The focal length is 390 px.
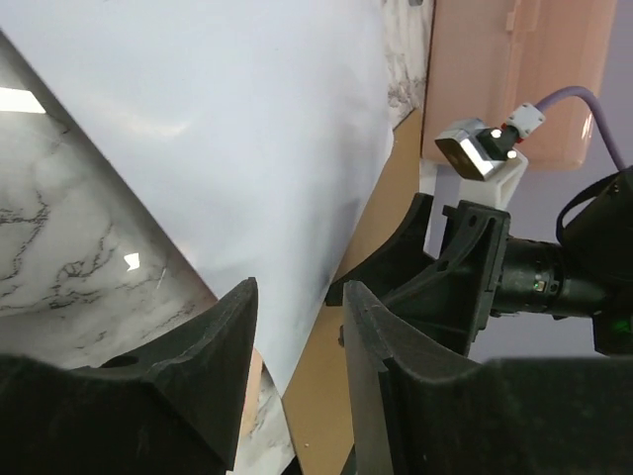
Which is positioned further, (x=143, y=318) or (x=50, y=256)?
(x=143, y=318)

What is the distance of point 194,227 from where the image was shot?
18.0 centimetres

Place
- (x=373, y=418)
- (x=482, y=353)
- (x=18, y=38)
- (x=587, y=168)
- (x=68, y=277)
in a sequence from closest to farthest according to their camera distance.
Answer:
(x=373, y=418)
(x=18, y=38)
(x=68, y=277)
(x=587, y=168)
(x=482, y=353)

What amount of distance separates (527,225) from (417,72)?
0.379 metres

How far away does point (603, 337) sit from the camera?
11.05 inches

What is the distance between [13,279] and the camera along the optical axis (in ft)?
0.381

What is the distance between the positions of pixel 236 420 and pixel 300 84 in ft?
0.679

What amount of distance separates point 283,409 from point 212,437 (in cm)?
22.7

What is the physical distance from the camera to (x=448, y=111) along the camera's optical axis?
550 millimetres

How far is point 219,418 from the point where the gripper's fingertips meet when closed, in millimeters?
68

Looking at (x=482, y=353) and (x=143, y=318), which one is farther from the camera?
(x=482, y=353)

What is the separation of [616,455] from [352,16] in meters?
0.340

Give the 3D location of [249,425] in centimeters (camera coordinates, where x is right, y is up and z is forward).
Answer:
(-4.5, -11.8, 24.9)

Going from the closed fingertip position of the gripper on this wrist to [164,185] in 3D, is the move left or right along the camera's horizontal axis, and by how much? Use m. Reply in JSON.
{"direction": "left", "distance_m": 0.059}

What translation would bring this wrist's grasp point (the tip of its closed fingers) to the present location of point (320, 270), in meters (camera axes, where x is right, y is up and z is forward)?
(0.008, -0.004, 0.162)

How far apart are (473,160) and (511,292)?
0.313 feet

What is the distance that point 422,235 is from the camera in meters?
0.322

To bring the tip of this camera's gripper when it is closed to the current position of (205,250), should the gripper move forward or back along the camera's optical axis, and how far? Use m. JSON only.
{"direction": "forward", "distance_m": 0.040}

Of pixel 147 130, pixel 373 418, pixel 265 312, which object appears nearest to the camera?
pixel 373 418

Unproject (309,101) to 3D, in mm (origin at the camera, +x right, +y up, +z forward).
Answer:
(-7, 95, 262)

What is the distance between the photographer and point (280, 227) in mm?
248

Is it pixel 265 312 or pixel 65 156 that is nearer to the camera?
pixel 65 156

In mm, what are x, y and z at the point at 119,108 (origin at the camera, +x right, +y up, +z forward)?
(-72, 48, 139)

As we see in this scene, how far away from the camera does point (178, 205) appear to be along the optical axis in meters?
0.170

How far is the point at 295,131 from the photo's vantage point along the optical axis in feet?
0.823

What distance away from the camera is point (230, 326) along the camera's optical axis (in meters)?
0.099

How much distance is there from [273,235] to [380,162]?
216 mm
